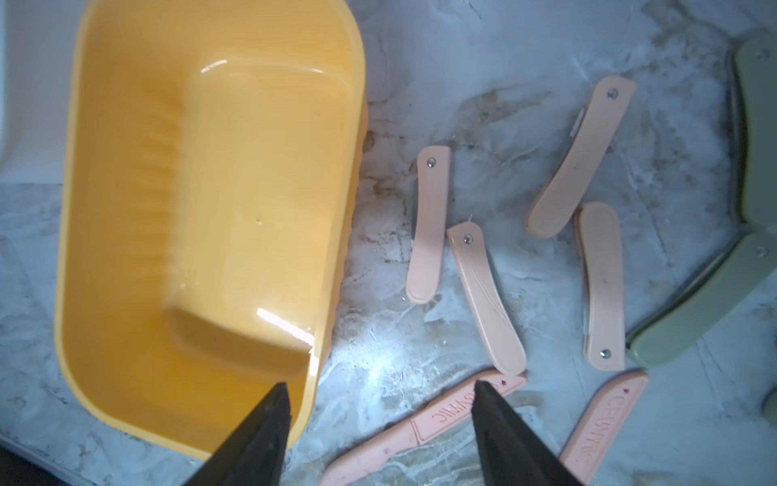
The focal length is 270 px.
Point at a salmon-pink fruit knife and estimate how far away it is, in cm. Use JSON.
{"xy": [449, 409], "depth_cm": 19.1}
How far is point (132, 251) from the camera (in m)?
0.186
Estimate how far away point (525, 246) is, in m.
0.183
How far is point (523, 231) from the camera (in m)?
0.183
